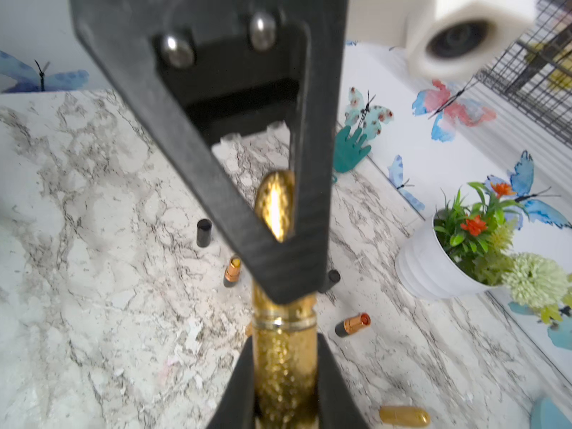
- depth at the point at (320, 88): 5.7 cm
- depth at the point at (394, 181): 63.2 cm
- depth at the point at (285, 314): 6.8 cm
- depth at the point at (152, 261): 32.2 cm
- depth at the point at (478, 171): 49.6 cm
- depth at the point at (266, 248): 5.9 cm
